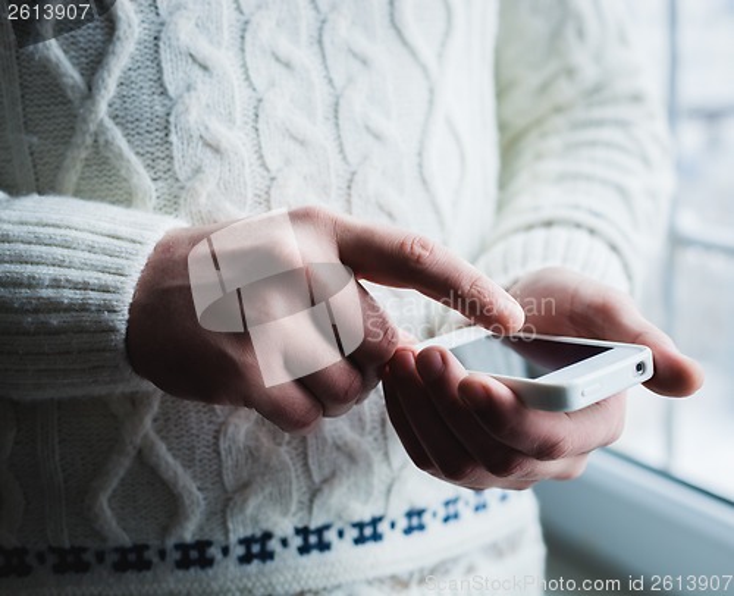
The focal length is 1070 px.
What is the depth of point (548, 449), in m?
0.46
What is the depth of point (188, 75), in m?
0.52
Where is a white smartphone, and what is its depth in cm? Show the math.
Pixel: (549, 366)
Edges: (417, 345), (649, 378)
Apparent size = √((649 - 417)² + (378 - 345)²) = 234 px
Physical size ≈ 10.5 cm
Distance = focal length · physical size / apparent size = 1070 · 10.5 / 234 = 48.0 cm
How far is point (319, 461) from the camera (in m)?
0.54
